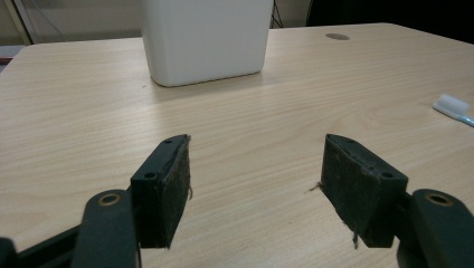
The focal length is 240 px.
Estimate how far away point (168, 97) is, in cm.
25.7
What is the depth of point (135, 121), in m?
0.219
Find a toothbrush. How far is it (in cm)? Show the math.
Pixel: (452, 106)
Edge pixels: (452, 117), (460, 100)
Span in the image = √((460 − 452)² + (117 − 100)²) = 19 px
Real span ≈ 2.0 cm
Distance = focal length × real span / span in the image = 240 × 2.0 / 19 = 25.3 cm
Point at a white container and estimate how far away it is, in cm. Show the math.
Pixel: (205, 35)
Edge pixels: (144, 42), (266, 42)
Span in the image = 266 − 144 = 122 px
Real span ≈ 13.9 cm
Distance = focal length × real span / span in the image = 240 × 13.9 / 122 = 27.3 cm
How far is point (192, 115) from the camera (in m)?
0.232
